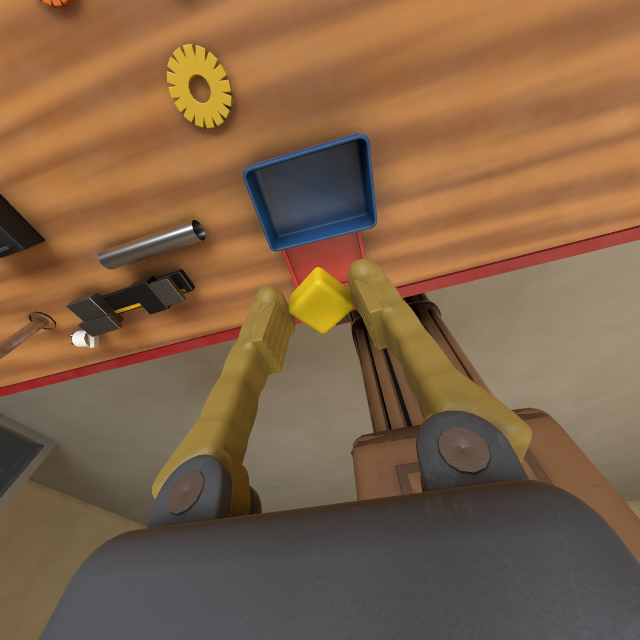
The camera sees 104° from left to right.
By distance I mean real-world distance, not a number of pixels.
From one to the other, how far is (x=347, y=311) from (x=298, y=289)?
29 mm

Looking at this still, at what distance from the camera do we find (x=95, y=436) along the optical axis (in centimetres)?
220.0

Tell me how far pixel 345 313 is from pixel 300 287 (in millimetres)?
28

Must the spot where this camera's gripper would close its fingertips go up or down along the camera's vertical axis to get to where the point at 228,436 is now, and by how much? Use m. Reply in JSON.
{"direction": "down", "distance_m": 0.048}

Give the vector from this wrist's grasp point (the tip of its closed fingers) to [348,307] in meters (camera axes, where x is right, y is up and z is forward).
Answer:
(0.015, -0.006, -0.007)

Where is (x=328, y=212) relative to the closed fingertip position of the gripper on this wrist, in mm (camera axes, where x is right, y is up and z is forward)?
(11, 124, 182)

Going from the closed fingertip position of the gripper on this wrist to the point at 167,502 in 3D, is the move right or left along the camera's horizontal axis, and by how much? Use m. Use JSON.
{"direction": "left", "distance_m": 0.036}

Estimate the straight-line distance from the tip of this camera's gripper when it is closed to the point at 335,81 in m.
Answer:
0.249

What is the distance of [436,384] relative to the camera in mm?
66

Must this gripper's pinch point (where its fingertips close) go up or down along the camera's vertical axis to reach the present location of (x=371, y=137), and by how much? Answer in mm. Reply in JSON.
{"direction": "up", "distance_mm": 187}

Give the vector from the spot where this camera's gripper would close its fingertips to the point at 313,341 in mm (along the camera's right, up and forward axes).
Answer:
(-40, -146, 1427)

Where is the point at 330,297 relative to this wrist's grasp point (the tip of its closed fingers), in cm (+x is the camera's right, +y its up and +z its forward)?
(0.5, -0.1, -1.1)

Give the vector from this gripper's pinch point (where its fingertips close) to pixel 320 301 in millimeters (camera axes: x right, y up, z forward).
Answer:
(0, -3, -10)

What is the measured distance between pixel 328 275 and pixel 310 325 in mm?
28

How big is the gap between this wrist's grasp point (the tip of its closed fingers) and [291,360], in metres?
1.564

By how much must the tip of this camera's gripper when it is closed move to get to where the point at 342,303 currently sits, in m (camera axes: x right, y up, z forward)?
(0.012, -0.004, -0.009)

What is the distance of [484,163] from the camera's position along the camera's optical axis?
0.291m

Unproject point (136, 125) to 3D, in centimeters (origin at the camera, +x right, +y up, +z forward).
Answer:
(-19.3, 20.5, 26.4)

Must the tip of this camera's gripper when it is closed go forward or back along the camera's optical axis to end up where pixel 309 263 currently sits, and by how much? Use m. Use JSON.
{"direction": "forward", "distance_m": 0.224}

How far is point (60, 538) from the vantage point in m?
2.845
